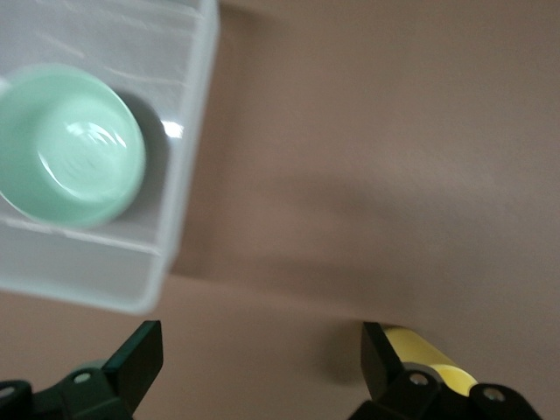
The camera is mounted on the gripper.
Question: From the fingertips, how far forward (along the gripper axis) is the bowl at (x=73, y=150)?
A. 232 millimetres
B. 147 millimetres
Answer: B.

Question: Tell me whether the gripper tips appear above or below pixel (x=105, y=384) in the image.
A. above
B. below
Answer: A.

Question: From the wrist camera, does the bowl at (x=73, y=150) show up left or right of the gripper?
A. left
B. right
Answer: A.

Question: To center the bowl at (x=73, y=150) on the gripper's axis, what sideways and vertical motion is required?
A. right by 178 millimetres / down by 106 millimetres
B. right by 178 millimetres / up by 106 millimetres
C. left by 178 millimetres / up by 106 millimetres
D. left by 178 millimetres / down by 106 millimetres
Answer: C.

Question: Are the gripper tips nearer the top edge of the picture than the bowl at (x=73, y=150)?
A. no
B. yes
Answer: A.

